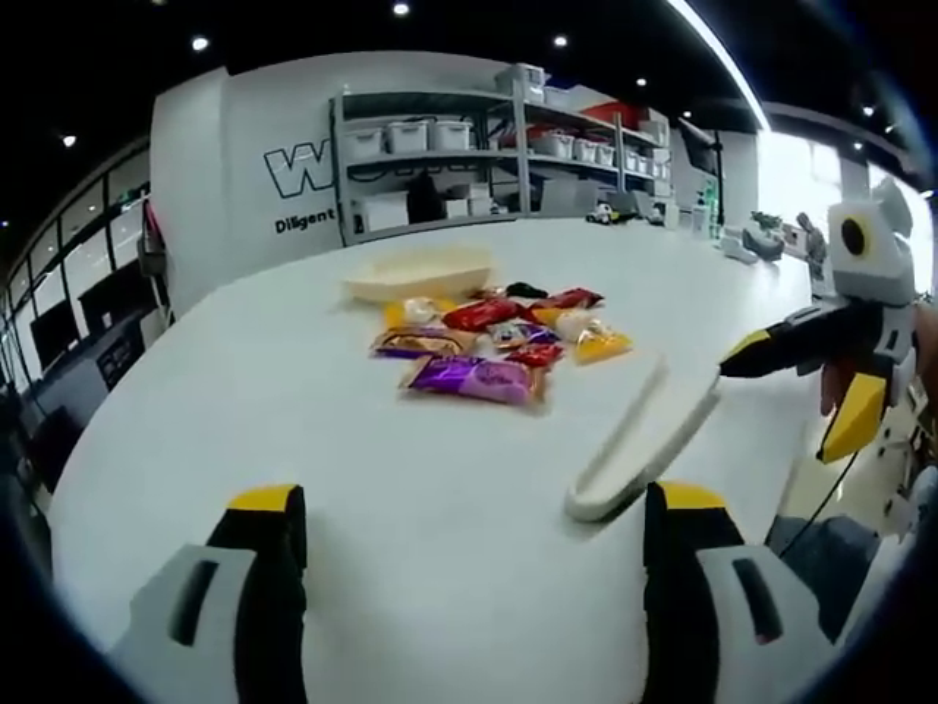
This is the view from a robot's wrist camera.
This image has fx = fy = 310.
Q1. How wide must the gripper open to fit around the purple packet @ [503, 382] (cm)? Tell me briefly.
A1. The physical width of the purple packet @ [503, 382] comes out to 2.5 cm.

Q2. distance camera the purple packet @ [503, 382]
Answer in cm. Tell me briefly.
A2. The purple packet @ [503, 382] is at a depth of 17.9 cm.

